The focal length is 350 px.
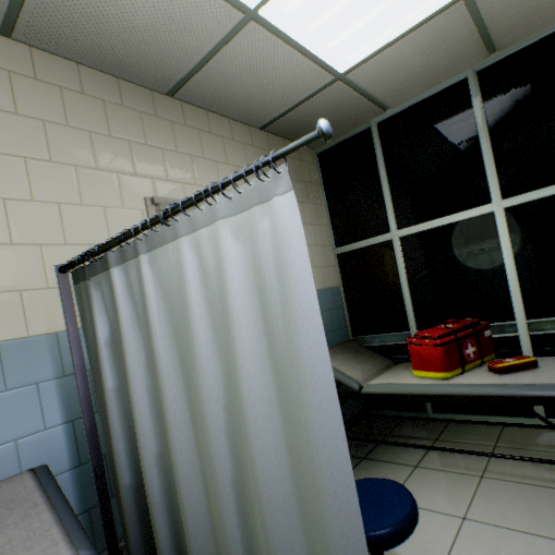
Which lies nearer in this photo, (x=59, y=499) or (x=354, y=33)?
(x=59, y=499)

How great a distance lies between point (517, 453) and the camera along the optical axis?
256 centimetres

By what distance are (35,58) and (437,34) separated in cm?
272

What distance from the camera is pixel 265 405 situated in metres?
1.00

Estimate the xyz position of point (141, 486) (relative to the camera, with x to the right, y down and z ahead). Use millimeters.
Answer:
(-589, 919, 1536)

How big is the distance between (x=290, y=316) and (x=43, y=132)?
2.15m

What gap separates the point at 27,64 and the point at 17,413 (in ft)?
6.49

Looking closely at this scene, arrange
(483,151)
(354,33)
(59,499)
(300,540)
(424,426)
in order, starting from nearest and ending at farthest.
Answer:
(300,540), (59,499), (354,33), (483,151), (424,426)

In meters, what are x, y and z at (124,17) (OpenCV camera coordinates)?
(-0.86, -1.47, 2.15)

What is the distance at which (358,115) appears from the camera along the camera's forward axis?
3.64 metres

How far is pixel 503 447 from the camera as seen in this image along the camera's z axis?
2681 mm

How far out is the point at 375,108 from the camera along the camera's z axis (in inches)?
140

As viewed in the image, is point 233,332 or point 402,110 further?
point 402,110

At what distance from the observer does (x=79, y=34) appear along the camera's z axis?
2.22 metres

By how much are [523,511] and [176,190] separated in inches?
126

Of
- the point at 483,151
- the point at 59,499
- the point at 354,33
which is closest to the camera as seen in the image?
the point at 59,499

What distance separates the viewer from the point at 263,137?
3.68m

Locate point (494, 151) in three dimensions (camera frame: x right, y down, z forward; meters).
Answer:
(1.95, -1.13, 3.02)

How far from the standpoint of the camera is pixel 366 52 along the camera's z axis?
2720 millimetres

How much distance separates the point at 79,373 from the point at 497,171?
349cm

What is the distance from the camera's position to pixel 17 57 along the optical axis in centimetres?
222

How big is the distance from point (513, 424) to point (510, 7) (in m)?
3.13
